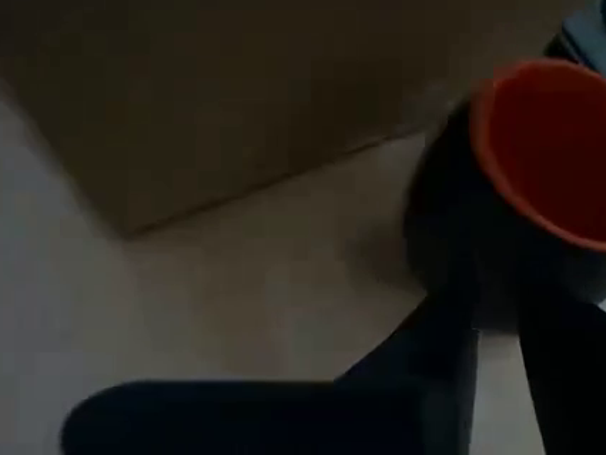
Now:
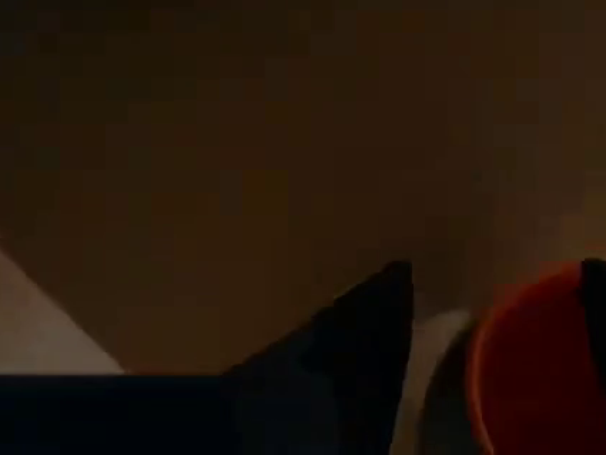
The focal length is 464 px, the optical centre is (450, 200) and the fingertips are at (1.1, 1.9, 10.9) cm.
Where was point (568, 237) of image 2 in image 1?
[492, 55]
